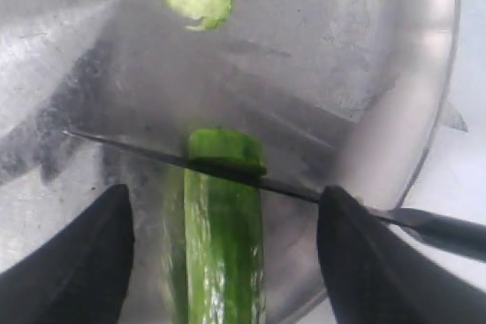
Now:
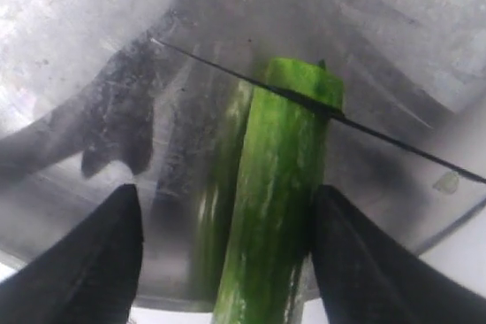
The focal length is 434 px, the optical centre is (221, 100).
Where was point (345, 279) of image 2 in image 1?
on the gripper
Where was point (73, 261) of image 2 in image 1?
on the gripper
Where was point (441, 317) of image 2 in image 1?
on the gripper
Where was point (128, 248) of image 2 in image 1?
on the gripper
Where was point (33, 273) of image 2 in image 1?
on the gripper
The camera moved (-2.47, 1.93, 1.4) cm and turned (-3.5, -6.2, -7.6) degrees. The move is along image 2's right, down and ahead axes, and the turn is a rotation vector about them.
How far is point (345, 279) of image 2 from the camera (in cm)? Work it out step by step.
Same point in image 1: it moves with the camera, so can't triangulate
Depth by eye ~ 9.1 cm
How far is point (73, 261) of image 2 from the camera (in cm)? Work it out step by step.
Same point in image 1: it moves with the camera, so can't triangulate
Depth by eye ~ 8.0 cm
